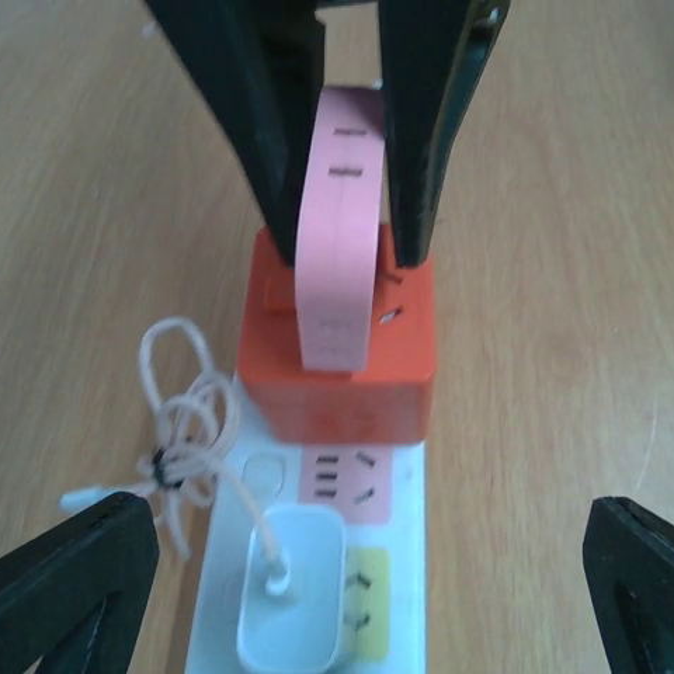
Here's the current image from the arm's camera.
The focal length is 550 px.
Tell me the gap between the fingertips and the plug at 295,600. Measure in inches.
That's about 2.6 inches.
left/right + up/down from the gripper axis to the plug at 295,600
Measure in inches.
Go 0.8 inches left and 2.2 inches down.
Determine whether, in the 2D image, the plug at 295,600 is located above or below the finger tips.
The plug at 295,600 appears below the finger tips in the 2D image.
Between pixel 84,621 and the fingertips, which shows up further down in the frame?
Pixel 84,621 is further down in the frame.
